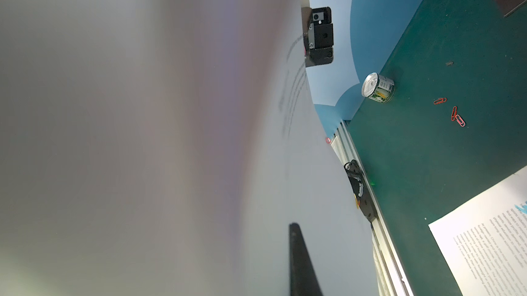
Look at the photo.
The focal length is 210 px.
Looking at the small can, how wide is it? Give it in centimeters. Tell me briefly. The real width of the small can is roughly 9.1 cm.
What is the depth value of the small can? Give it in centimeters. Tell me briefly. The small can is at a depth of 60.5 cm.
